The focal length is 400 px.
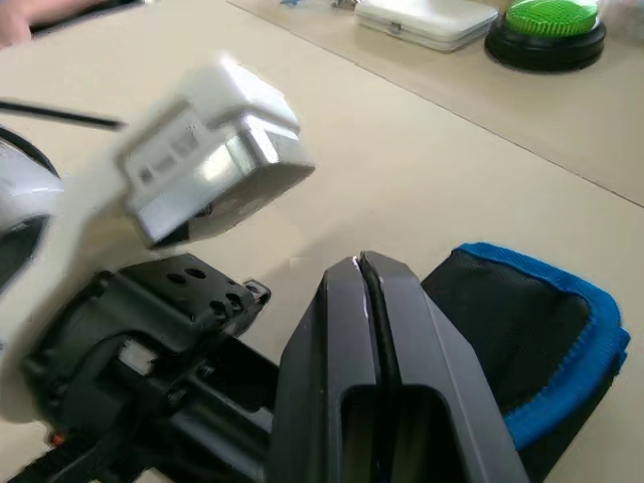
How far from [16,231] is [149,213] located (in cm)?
5.7

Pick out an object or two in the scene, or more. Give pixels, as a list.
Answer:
- folded roll [523,343]

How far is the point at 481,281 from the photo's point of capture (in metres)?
0.16

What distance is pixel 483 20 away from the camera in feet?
1.07

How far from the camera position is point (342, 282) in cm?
7.9

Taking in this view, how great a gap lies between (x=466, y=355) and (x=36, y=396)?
0.10 m

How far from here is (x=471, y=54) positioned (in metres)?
0.32

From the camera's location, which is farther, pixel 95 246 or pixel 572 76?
pixel 572 76

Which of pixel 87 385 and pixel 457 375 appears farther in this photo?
pixel 87 385

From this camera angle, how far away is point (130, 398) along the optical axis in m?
0.09

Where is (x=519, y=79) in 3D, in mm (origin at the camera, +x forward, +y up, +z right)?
(281, 114, 141)

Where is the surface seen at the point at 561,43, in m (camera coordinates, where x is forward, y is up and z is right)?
(0.280, 0.140, 0.171)

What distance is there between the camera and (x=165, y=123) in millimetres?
84

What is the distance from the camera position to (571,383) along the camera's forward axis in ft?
0.41

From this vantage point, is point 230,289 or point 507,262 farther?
point 507,262

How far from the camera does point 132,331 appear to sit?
9.3 cm

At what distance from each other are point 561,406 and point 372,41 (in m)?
0.32
